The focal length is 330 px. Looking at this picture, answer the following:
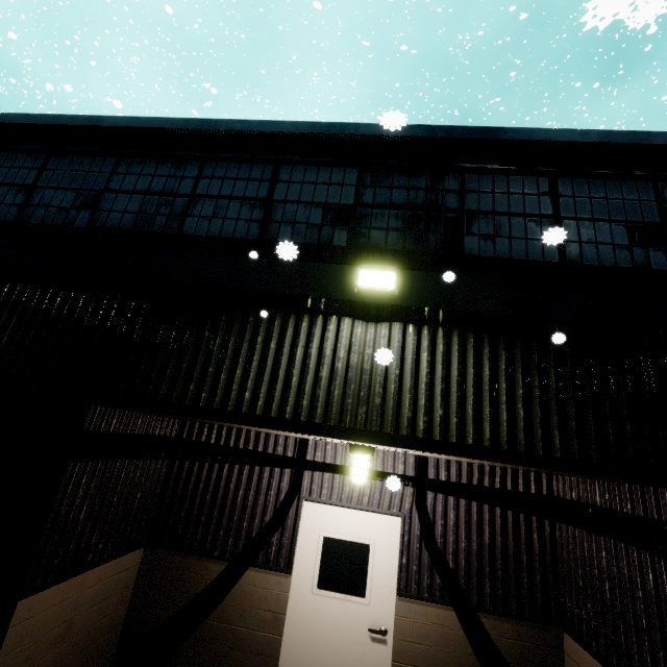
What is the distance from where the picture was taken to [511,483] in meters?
5.01

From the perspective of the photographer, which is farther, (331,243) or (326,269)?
(331,243)

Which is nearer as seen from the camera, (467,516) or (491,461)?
(491,461)

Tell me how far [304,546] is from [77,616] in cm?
282

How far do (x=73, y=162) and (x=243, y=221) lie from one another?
324 cm

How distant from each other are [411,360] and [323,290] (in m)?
1.35

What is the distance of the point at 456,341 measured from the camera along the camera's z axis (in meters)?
3.76

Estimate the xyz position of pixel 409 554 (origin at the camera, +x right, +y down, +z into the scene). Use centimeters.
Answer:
(109, 320, 481)

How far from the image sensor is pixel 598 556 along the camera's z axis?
12.8 ft

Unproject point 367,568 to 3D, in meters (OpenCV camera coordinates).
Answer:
(0.49, 3.41, 4.84)

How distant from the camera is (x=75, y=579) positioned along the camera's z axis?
12.8ft

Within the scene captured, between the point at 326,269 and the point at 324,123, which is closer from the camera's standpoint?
the point at 326,269

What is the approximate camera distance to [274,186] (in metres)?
4.90

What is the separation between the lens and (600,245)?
13.7 feet

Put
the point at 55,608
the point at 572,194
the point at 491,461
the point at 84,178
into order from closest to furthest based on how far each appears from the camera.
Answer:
1. the point at 491,461
2. the point at 55,608
3. the point at 572,194
4. the point at 84,178

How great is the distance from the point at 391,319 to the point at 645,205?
12.1 ft

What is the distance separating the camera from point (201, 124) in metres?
5.05

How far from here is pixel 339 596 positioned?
472cm

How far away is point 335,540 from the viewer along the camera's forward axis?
4.99 m

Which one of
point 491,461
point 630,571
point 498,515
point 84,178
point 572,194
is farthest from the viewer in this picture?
point 84,178

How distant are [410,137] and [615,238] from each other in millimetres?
2956

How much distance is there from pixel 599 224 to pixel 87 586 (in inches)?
308

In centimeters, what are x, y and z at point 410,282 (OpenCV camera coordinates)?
(93, -61, 404)
